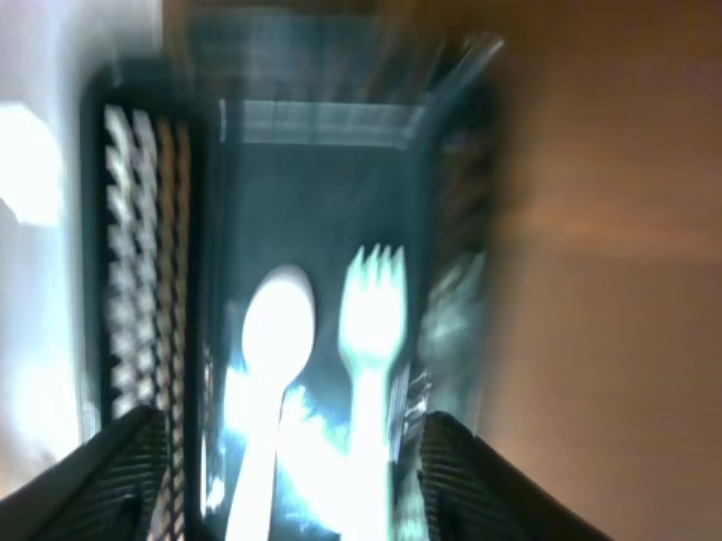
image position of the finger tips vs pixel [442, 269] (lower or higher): Lower.
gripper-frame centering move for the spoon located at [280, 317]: 0.5 cm to the left, then 4.7 cm down.
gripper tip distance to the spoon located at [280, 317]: 14.0 cm.
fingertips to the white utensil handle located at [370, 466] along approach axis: 10.7 cm.
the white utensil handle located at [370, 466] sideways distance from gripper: 3.9 cm to the right.
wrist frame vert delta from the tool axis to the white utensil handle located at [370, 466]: 11.8 cm down.
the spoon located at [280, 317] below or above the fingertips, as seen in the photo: Above.
